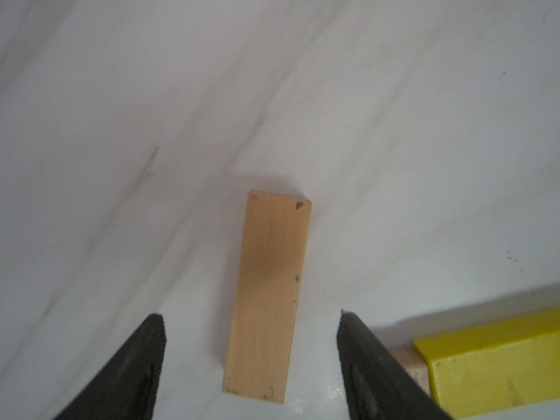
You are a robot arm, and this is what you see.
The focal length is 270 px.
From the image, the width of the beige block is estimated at 2.9 centimetres.
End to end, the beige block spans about 9.0 centimetres.
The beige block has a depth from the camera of 12.6 centimetres.
